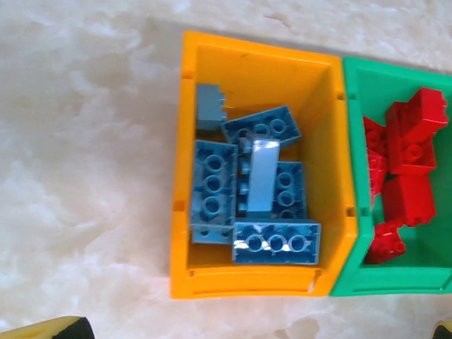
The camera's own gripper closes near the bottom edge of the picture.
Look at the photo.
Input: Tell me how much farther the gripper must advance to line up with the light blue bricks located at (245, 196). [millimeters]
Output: 173
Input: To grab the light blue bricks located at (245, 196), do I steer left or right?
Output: left
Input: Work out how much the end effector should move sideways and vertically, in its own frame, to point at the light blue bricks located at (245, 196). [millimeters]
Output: left 11 and down 33
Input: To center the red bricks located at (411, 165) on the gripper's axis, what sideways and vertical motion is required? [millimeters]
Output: right 129 and down 20
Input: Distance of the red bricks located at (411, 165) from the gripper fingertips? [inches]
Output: 9.7
